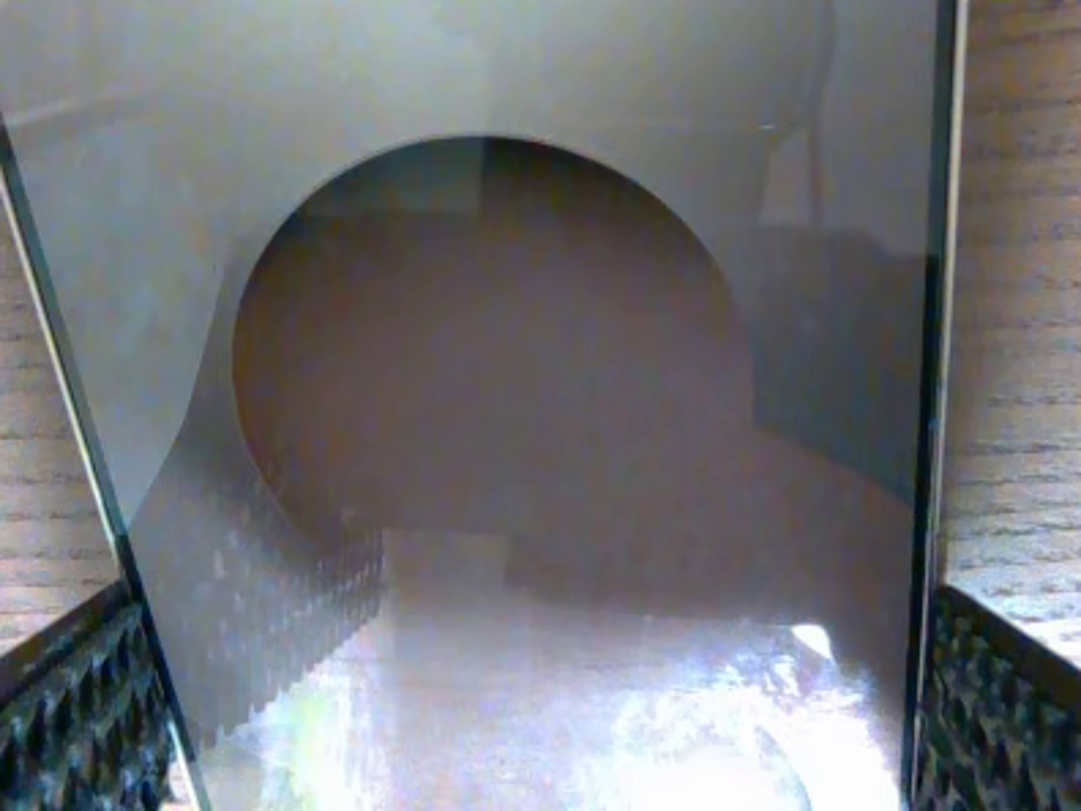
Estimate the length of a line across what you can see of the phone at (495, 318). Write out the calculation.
Physical size ≈ 8.5 cm
Endpoints: (42, 318), (943, 318)
Size in the image = 943 - 42 = 901 px
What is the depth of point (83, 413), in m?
0.09
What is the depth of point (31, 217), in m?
0.08
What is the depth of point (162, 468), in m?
0.09
